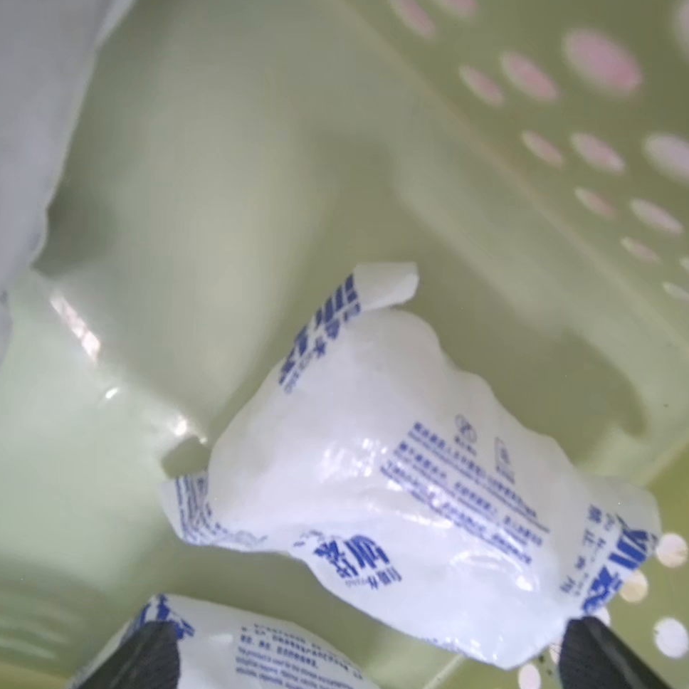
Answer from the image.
1. At what distance from the camera does the ice pack at (398, 506) appear?
About 96 mm from the camera.
2. how much sideways and how much vertical for the gripper to target the ice pack at (398, 506)
5 mm right and 23 mm up, roughly.
